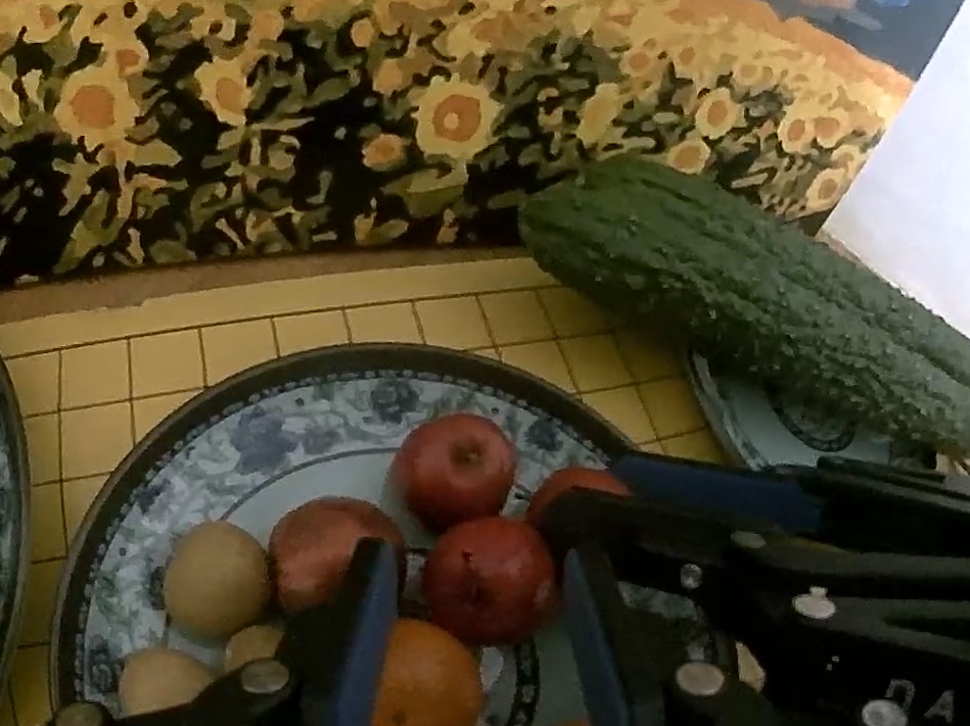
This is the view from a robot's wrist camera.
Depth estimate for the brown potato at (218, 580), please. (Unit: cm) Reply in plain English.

The distance from the camera to the brown potato at (218, 580) is 12.5 centimetres.

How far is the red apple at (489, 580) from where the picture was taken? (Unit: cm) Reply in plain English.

The picture puts the red apple at (489, 580) at a depth of 13.0 centimetres.

